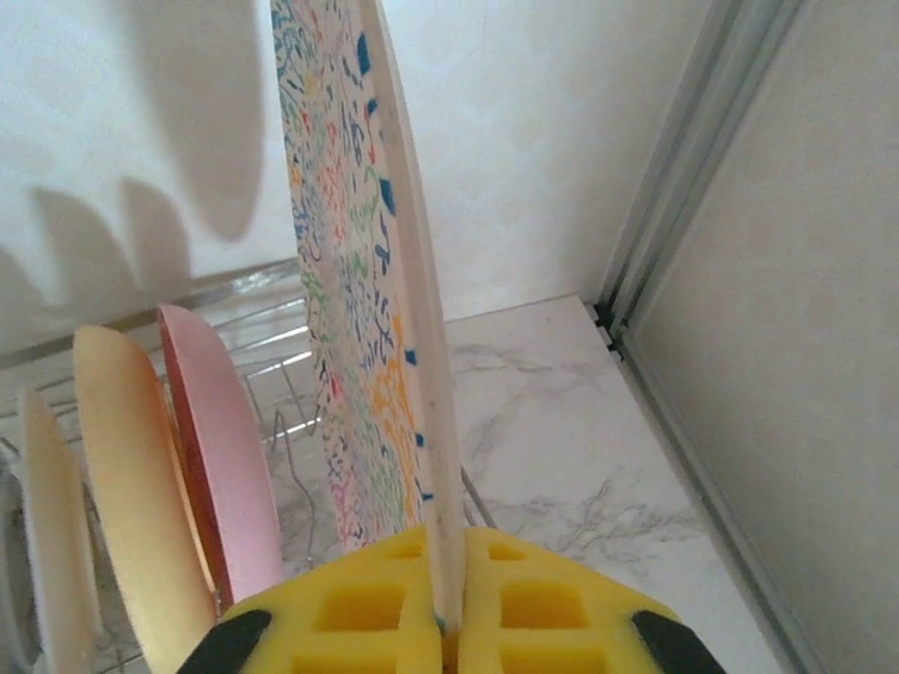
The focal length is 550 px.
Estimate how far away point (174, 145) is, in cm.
30.7
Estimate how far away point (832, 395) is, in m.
0.350
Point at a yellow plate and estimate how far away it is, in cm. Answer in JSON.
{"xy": [127, 428], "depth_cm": 23.2}
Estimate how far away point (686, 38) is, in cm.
34.7
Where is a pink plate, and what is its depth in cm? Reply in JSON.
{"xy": [222, 459], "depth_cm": 23.2}
